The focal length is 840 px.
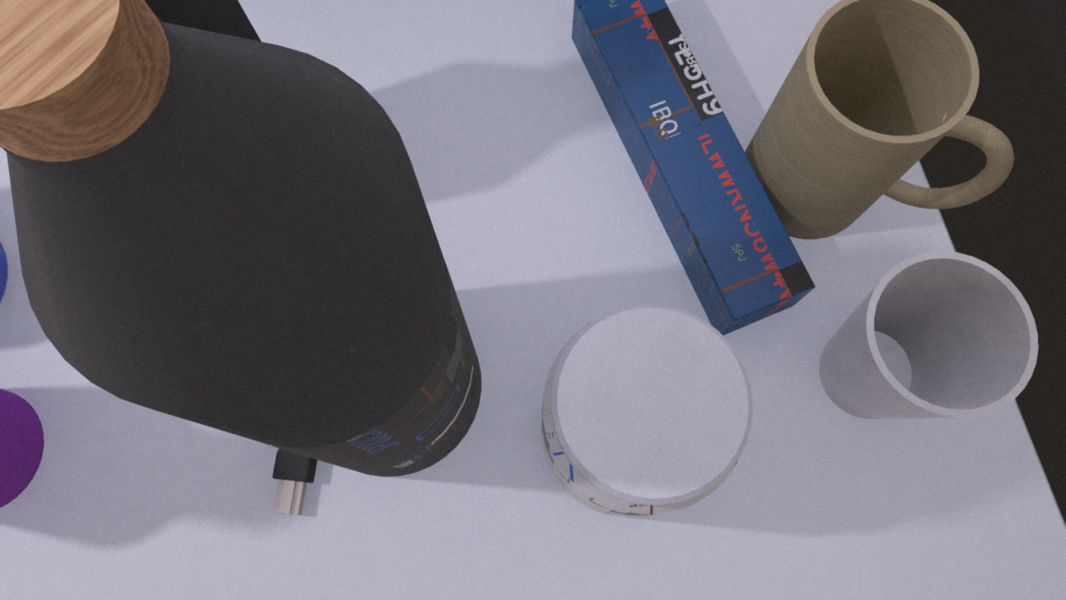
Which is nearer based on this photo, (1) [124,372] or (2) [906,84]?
(1) [124,372]

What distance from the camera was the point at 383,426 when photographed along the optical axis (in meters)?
0.258

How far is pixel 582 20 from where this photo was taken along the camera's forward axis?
428mm

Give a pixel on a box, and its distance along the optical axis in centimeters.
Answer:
[690, 162], 40.2 centimeters

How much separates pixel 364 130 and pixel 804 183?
0.833ft

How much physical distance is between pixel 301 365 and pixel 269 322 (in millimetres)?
15

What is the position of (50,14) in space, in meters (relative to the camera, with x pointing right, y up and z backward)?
(-0.064, 0.038, -0.111)

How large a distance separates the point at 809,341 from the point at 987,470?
0.332 ft

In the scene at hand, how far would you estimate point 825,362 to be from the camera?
1.316 feet

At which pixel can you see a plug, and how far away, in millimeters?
(292,480), 389 millimeters

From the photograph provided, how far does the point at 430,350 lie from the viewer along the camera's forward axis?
0.241 meters

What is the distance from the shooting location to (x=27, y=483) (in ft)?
1.310

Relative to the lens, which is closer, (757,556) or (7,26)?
(7,26)

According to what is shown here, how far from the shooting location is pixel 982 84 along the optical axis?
0.861 m

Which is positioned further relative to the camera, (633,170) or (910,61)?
(633,170)

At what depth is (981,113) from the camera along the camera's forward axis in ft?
2.868

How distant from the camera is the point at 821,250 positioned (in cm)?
42.9

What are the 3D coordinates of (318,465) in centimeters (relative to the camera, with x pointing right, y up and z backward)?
(-10.2, -7.9, -40.2)
